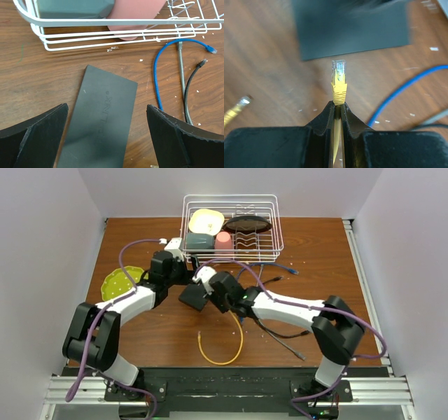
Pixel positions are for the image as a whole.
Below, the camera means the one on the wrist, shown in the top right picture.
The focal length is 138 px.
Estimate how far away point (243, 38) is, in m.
0.183
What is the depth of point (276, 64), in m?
0.194
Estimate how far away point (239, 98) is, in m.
0.191
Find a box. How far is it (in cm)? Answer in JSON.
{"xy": [350, 28], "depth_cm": 18.1}
